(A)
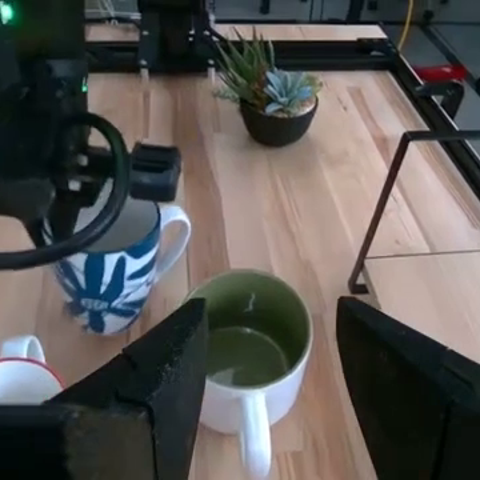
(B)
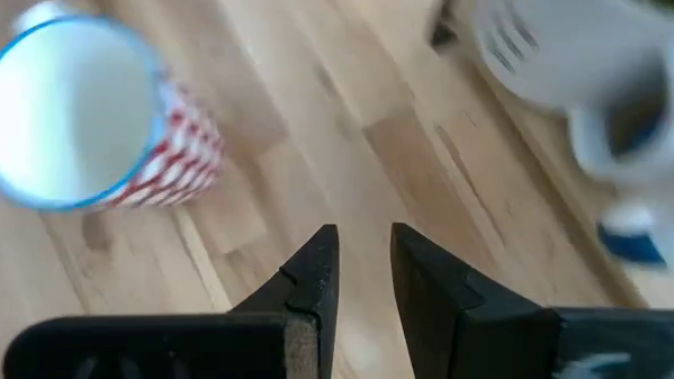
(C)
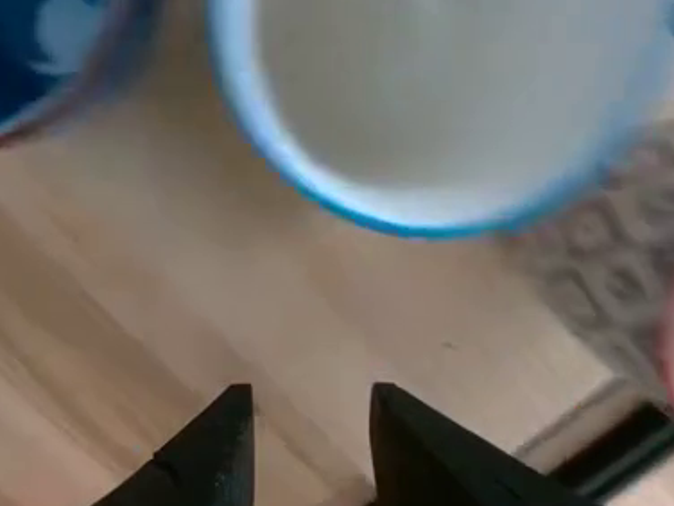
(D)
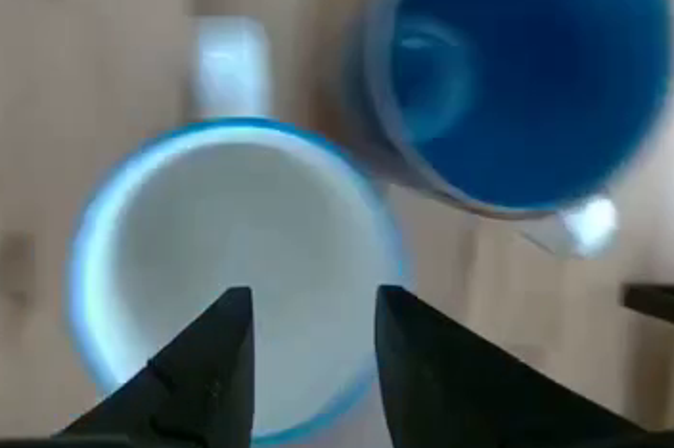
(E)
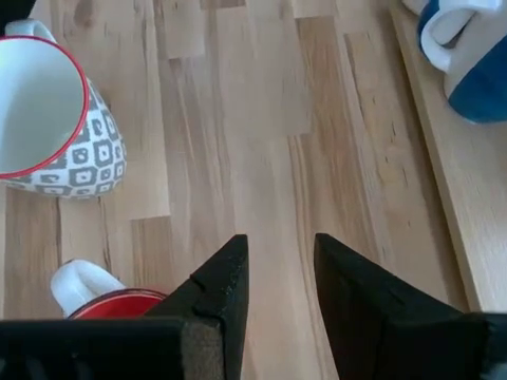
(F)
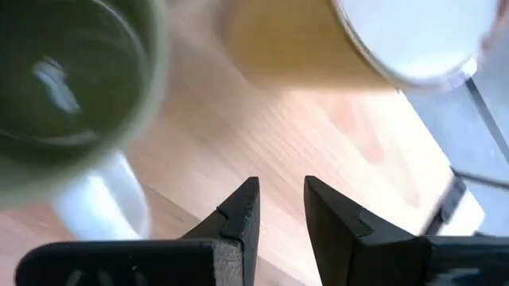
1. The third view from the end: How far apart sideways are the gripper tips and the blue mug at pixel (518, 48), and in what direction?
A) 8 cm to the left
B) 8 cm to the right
B
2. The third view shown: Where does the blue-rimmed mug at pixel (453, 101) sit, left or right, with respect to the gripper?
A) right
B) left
A
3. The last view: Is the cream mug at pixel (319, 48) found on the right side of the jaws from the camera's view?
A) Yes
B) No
A
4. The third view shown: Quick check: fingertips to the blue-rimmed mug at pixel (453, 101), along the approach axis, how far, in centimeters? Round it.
2 cm
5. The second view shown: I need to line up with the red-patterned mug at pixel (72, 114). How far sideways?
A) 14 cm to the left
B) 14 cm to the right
A
